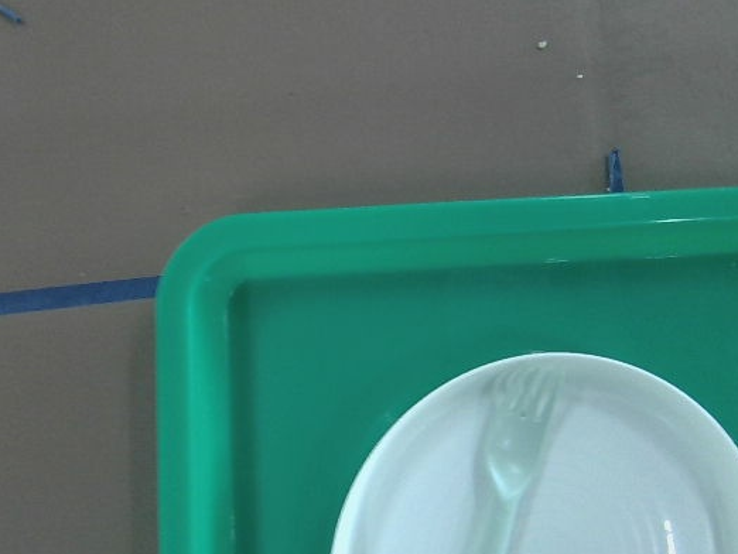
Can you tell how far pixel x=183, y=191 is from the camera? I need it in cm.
~29.7 centimeters

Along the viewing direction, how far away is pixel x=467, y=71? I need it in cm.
~31.1 centimeters

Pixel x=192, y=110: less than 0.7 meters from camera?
yes

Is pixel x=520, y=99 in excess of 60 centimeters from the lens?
no

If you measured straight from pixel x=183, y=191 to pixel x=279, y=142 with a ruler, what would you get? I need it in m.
~0.049 meters

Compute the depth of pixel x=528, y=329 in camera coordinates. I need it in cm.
~30.0 centimeters

